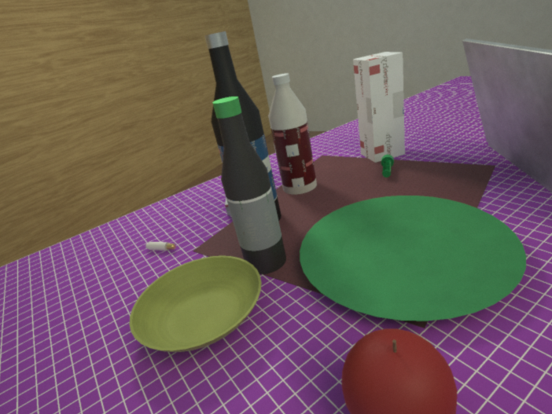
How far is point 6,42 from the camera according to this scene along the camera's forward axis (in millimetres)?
2196

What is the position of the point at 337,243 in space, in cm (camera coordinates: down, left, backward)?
(5.3, -8.8, -49.7)

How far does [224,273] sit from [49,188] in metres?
2.541

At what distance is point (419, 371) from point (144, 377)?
277 mm

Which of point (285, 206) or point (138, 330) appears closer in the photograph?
point (138, 330)

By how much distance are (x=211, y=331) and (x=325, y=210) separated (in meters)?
0.295

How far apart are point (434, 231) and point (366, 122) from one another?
330mm

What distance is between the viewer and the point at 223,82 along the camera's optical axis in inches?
19.69

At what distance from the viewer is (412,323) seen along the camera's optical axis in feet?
1.177

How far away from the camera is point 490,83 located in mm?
587

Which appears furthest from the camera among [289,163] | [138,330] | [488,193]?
[289,163]

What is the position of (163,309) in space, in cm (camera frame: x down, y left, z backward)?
(12.9, 14.1, -44.1)

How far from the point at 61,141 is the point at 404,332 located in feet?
9.327

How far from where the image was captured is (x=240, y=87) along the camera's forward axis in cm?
50.9

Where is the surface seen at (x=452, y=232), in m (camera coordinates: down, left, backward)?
(0.034, -0.241, -0.474)

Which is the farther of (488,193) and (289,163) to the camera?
(289,163)

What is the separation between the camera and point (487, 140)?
27.73 inches

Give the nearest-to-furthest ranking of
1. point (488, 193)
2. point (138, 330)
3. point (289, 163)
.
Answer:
1. point (138, 330)
2. point (488, 193)
3. point (289, 163)

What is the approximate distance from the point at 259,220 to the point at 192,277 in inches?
5.04

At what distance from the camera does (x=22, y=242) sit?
7.807ft

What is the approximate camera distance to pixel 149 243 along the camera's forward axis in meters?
0.592

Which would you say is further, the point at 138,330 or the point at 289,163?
the point at 289,163

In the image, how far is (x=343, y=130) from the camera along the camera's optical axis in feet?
3.268
